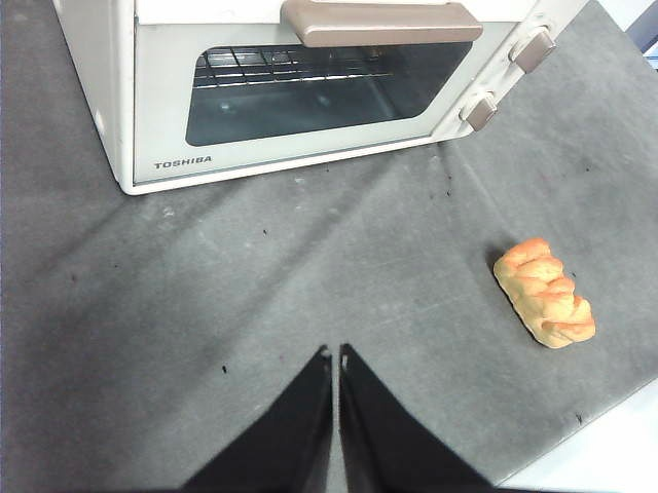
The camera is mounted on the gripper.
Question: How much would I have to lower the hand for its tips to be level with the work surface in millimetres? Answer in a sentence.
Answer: To bring its tips level with the work surface, the hand must descend 219 millimeters.

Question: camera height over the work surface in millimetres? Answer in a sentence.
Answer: The lens's height over the work surface is 339 millimeters.

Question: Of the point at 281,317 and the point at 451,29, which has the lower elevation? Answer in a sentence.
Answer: Of the point at 281,317 and the point at 451,29, the point at 281,317 is lower.

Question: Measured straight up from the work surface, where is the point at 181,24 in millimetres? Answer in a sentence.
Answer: Relative to the work surface, the height of the point at 181,24 is 174 millimeters.

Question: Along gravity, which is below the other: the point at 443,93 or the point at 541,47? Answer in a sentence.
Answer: Of the point at 443,93 and the point at 541,47, the point at 443,93 is lower.

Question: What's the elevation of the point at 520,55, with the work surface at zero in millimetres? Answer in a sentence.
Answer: The point at 520,55 is 147 millimeters above the work surface.

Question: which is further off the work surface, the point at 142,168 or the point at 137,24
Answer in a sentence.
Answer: Of the point at 142,168 and the point at 137,24, the point at 137,24 is higher.

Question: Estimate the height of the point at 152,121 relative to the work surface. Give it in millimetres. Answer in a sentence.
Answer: Measured up from the work surface, the point at 152,121 is at 102 millimeters.

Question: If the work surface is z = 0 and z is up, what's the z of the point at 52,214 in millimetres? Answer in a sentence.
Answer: The point at 52,214 is 0 millimeters above the work surface.

